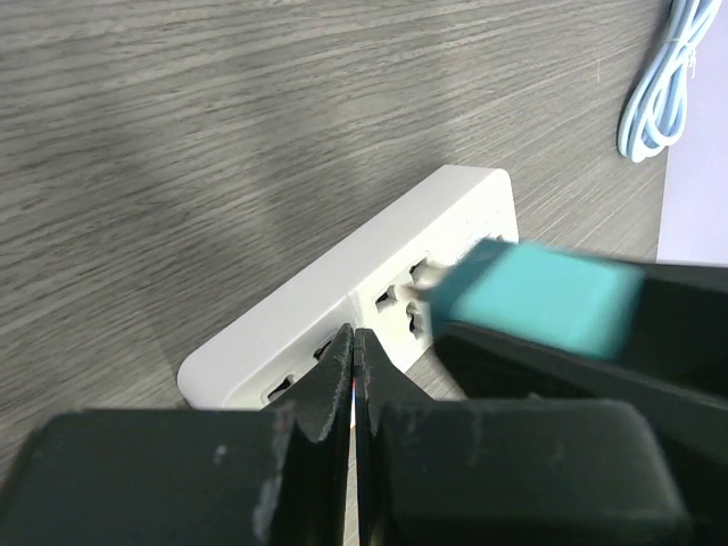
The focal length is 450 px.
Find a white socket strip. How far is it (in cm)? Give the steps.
Pixel: (461, 205)
Edge pixels: (323, 254), (407, 367)
Size in pixels = √((407 - 323)² + (367 - 254)²) = 141 px
Physical size ≈ 5.6 cm
Distance = focal length · physical size / size in pixels = 450 · 5.6 / 141 = 17.9 cm
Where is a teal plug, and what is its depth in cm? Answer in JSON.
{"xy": [535, 292], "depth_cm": 11.6}
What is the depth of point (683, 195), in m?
0.486
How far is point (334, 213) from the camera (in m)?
0.177
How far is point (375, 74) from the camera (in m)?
0.176
